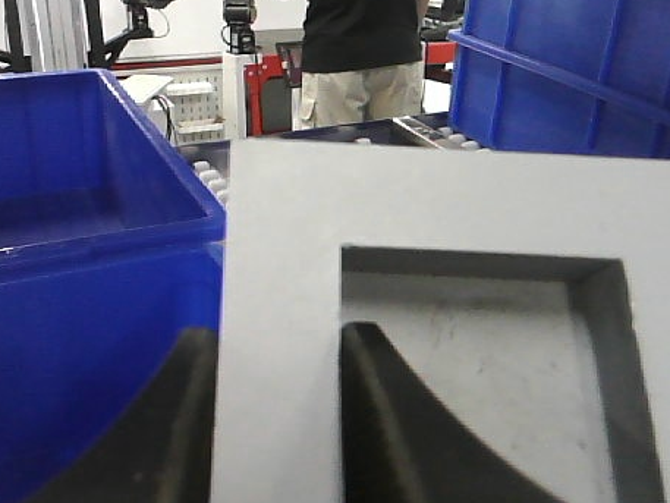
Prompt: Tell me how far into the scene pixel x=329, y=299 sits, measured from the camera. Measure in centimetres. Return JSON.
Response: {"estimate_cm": 12.3}

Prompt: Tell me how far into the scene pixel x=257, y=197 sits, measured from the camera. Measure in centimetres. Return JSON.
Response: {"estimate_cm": 12.8}

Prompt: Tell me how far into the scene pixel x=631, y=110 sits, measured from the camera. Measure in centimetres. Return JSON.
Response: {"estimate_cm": 95.4}

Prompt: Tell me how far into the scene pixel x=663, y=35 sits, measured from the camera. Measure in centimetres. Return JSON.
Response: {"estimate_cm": 90.8}

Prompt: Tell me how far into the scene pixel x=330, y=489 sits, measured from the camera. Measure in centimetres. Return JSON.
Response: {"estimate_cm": 11.1}

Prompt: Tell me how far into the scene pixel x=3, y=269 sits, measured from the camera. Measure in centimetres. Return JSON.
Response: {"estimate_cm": 49.5}

